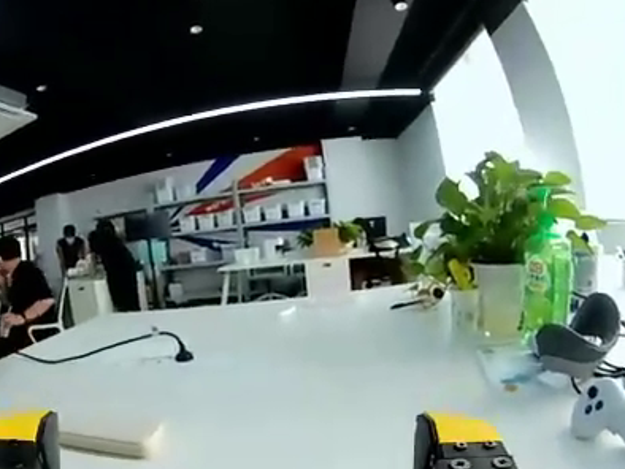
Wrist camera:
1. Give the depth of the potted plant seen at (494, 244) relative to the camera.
623 millimeters
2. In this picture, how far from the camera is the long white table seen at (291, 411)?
384 millimeters
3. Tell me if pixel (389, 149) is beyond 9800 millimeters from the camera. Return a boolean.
False
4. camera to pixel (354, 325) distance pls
757 millimeters
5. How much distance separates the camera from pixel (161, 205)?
4915 millimeters
